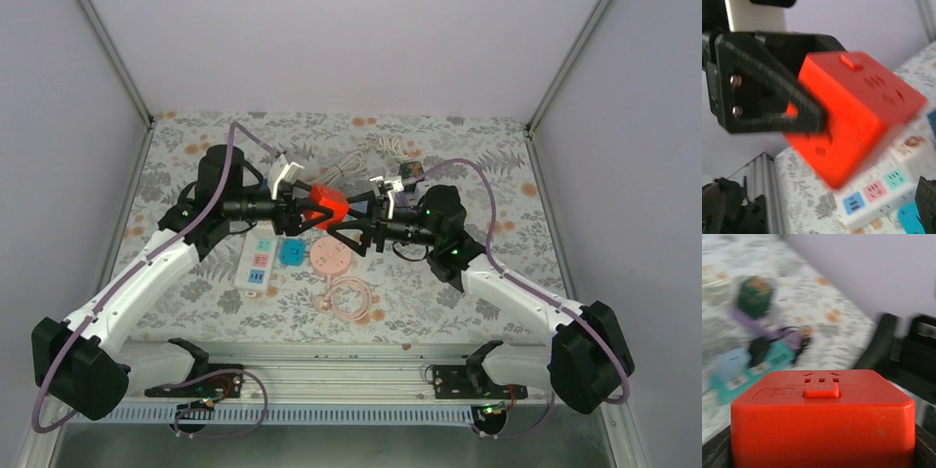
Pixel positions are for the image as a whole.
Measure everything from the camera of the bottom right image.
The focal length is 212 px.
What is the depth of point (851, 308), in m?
0.704
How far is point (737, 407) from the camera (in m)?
0.064
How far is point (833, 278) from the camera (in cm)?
76.9
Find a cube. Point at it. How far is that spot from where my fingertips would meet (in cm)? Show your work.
Where the fingertips would meet: at (821, 426), depth ≈ 9.5 cm
Cube: at (823, 420), depth ≈ 6.3 cm
Ahead = object depth − fingertip depth = 6.3 − 9.5 = -3.2 cm
Right of the fingertips ≈ 0.0 cm
Down from the fingertips ≈ -1.4 cm
Straight-line distance = √(ahead² + right² + down²) = √((-3.2)² + 0.0² + (-1.4)²) = 3.5 cm
